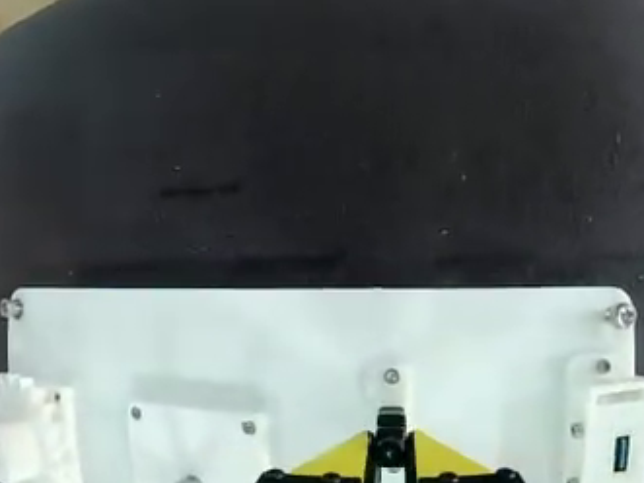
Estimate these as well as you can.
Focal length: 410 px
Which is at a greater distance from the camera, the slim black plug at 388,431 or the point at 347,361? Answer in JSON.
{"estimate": "point at 347,361"}
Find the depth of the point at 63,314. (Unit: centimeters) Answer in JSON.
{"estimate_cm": 16.5}
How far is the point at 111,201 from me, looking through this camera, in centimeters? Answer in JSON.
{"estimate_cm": 17.8}
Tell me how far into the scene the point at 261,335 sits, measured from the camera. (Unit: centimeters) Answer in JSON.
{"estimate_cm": 14.4}
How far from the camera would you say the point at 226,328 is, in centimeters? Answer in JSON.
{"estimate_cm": 14.7}
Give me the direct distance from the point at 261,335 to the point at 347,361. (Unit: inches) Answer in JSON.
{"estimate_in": 1.3}
